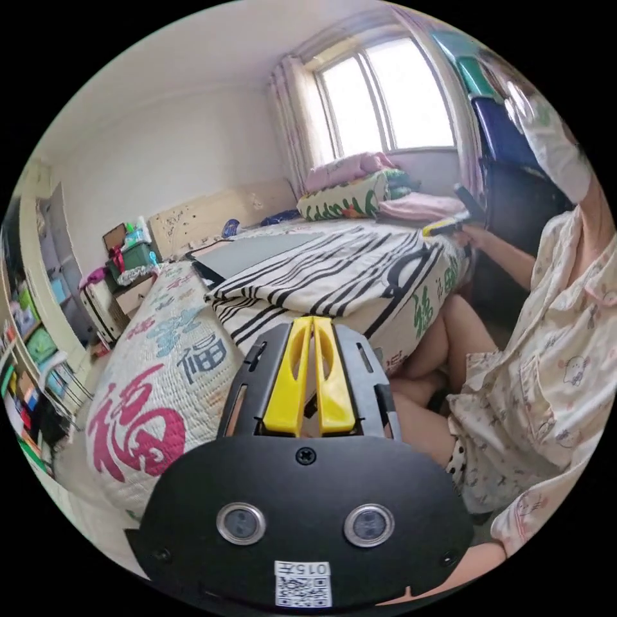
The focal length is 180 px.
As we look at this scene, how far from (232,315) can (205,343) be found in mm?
68

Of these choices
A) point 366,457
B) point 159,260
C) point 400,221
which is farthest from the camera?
point 159,260

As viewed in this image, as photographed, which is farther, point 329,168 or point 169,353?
point 329,168

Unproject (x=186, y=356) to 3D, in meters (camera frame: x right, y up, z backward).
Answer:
(-0.206, -0.068, -0.250)

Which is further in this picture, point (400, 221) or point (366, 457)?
point (400, 221)

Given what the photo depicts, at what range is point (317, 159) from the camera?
1725 millimetres

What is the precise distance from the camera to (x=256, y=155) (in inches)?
81.61

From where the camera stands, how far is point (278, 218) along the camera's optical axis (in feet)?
7.111

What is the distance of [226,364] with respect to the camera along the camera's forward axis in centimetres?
22.6

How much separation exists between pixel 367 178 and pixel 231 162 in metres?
2.175

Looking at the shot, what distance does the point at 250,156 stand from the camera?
6.670 ft

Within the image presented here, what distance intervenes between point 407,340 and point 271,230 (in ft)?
5.145

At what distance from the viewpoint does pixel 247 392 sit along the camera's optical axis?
7.1cm

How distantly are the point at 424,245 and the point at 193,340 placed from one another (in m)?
0.584

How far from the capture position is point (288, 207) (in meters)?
2.611

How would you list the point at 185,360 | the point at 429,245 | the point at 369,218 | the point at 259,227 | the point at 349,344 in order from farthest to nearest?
the point at 259,227 → the point at 369,218 → the point at 429,245 → the point at 185,360 → the point at 349,344

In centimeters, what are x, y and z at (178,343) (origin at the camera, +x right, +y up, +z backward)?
(-24.9, -5.4, -28.4)

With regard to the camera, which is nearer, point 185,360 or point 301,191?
point 185,360

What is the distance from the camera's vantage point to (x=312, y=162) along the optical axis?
5.740 feet

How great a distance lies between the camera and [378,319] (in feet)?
0.817

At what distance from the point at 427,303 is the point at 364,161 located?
4.398ft

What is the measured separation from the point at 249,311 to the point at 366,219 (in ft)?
3.762

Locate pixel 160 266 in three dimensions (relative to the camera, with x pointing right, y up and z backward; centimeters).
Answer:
(-162.6, 52.1, -150.8)
